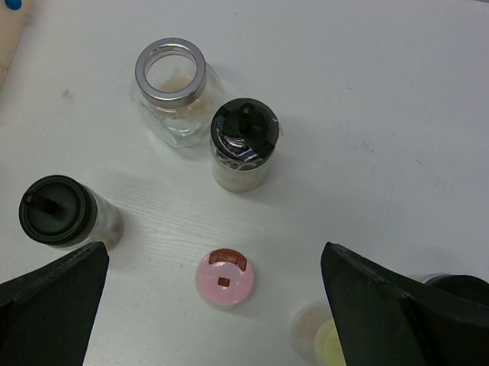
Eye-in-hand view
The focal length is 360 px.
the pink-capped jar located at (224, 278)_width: 1.9 in
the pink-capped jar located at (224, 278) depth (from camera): 11.4 in
